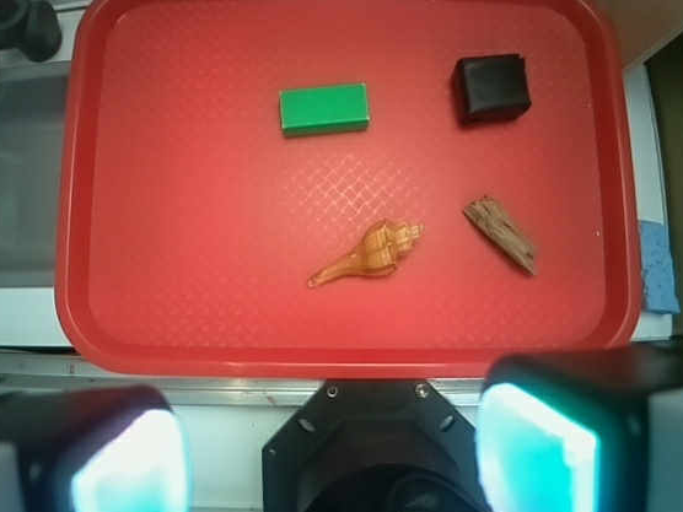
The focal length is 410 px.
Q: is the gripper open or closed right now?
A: it's open, with its two fingers spread wide apart.
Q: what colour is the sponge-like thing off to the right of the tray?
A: it's blue.
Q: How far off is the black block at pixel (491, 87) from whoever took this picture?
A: About 0.278 metres.
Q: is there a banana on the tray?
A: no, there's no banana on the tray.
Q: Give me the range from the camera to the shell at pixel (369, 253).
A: About 0.269 metres.
